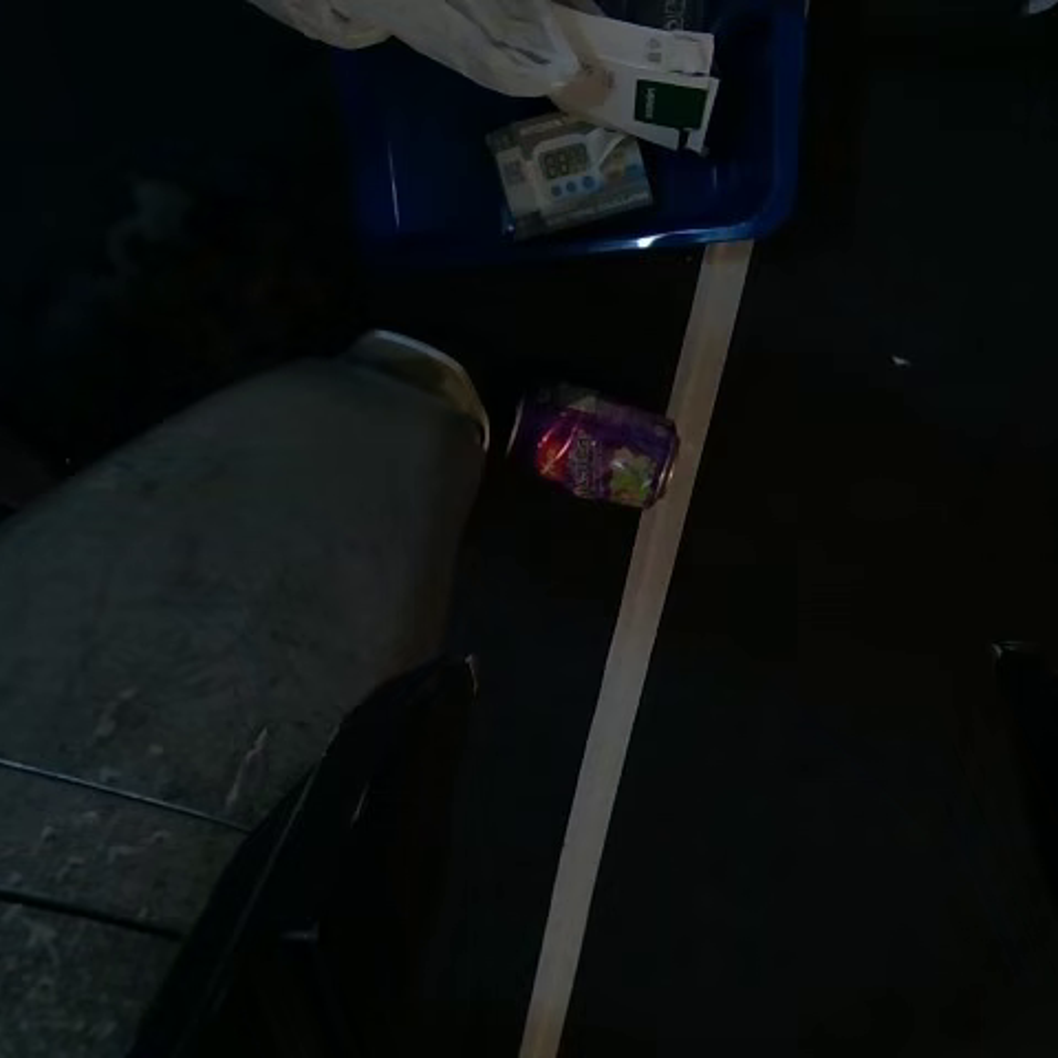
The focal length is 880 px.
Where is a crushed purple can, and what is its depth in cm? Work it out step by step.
Location: (596, 446)
Opposite edges: (516, 419), (672, 475)
Size in the image = √((672 − 516)² + (475 − 419)²) = 166 px
Actual size ≈ 10.5 cm
Distance from the camera = focal length × actual size ÷ size in the image = 880 × 10.5 ÷ 166 = 55.7 cm
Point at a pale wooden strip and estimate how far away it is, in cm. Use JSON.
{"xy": [728, 258], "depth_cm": 58.3}
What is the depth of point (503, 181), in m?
0.53
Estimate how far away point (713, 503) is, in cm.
61.9
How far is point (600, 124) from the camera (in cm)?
51.4
